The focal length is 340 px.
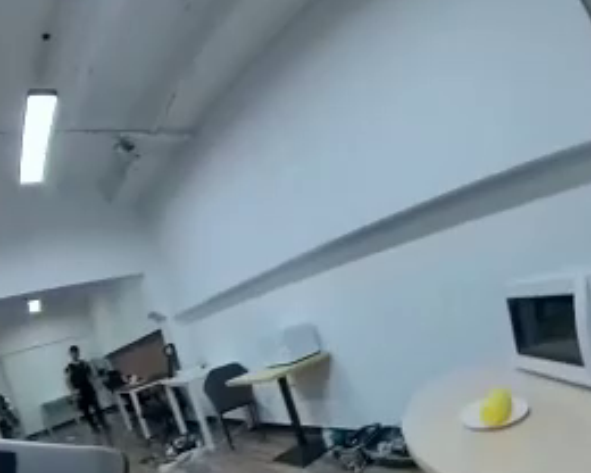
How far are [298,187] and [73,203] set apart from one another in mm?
3281

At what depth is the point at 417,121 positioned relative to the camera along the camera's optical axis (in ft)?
5.900

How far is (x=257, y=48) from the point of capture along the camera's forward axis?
8.991 ft

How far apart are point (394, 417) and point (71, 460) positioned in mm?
2349

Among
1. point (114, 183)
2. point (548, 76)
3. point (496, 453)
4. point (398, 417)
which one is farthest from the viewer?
point (114, 183)

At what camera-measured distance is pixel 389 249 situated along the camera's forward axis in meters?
2.117

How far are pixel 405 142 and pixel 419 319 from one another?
1.037 metres

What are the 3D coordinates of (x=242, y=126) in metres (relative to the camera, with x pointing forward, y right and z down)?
(2.994, -0.454, -0.927)

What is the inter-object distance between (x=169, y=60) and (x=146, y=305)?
300.1cm

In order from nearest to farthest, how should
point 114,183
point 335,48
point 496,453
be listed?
point 496,453 < point 335,48 < point 114,183

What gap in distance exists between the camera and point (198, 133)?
356.2cm

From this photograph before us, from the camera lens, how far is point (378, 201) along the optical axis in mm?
1993

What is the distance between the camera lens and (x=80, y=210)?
13.910 ft

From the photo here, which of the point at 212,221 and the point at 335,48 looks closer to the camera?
the point at 335,48

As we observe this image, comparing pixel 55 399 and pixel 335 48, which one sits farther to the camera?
pixel 55 399

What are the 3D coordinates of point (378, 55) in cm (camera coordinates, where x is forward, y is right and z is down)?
(198.1, 44.5, -108.5)

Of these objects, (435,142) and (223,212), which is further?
(223,212)

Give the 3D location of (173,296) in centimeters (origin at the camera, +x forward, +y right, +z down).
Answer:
(422.9, -151.9, 69.4)

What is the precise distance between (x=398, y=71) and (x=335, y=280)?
4.626 ft

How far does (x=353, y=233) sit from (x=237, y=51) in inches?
68.47

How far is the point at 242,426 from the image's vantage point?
3471 mm

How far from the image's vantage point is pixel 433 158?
173.2 cm

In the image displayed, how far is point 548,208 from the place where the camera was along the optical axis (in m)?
1.413
